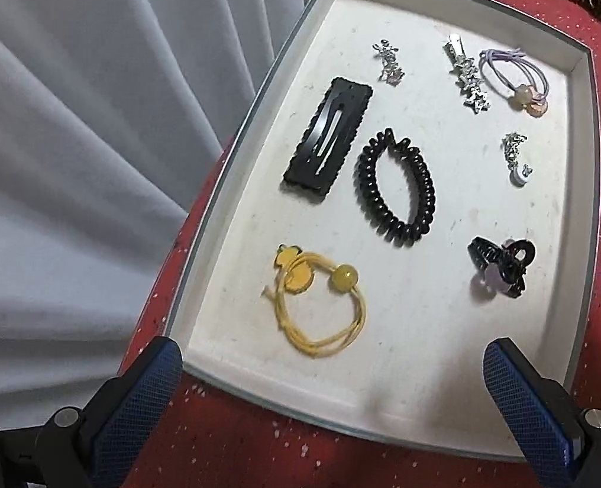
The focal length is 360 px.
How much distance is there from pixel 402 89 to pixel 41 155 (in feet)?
1.04

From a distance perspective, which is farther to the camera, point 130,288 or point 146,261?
point 146,261

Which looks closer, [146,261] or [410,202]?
[410,202]

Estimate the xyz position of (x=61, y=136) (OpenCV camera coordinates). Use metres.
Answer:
(-0.220, -0.095, 0.271)

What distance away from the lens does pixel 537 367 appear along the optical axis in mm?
176

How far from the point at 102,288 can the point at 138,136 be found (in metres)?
0.21

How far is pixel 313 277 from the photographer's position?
196 millimetres

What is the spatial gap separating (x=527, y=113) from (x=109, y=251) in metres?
0.55

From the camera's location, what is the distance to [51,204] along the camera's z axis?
35.6cm

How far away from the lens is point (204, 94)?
459 mm

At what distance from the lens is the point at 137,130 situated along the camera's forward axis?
0.39m

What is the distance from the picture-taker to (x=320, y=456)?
179 millimetres

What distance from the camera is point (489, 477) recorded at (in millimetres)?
166

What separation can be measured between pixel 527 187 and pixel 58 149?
1.270ft

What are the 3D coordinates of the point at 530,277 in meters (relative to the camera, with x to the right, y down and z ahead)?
(0.137, 0.021, 0.187)

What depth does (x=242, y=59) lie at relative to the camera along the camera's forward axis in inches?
17.46

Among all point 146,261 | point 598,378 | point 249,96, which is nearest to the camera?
point 598,378

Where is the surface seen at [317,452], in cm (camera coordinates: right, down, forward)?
(0.7, 11.6, 18.0)

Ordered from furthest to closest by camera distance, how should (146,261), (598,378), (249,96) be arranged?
(146,261) → (249,96) → (598,378)

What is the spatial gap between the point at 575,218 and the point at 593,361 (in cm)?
9.6

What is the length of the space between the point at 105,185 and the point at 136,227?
0.13m

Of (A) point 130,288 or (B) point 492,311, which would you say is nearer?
(B) point 492,311

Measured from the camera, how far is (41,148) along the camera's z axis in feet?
0.88
